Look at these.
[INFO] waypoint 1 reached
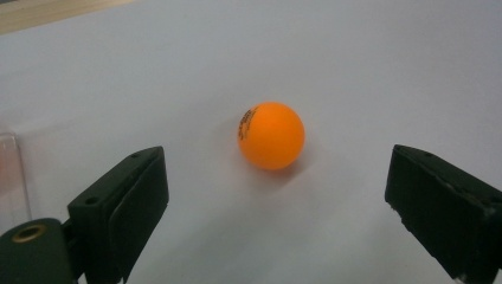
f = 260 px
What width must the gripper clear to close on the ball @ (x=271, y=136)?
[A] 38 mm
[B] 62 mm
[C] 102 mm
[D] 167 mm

[A]

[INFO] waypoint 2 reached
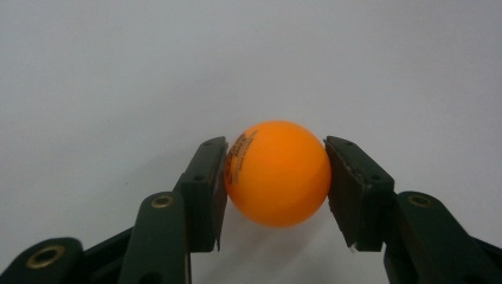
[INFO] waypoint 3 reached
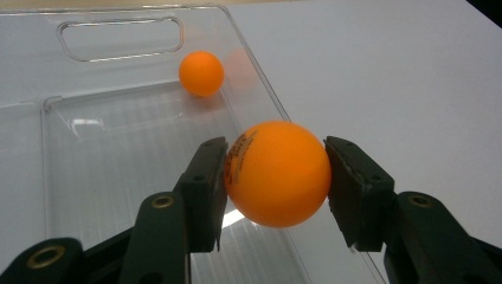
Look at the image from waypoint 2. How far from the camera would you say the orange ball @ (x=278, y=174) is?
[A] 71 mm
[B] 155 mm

[A]

